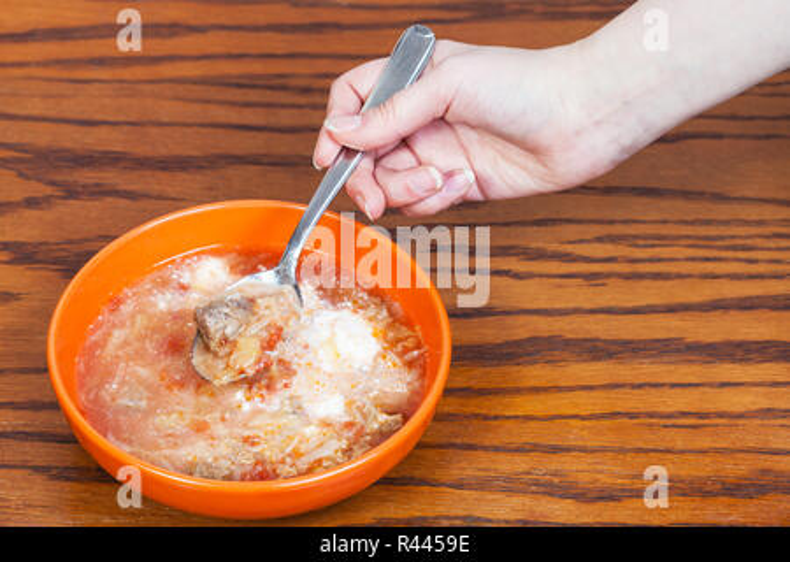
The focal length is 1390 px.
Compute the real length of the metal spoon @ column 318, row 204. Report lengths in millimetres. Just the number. 181
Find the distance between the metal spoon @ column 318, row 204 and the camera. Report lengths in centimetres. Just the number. 59.9
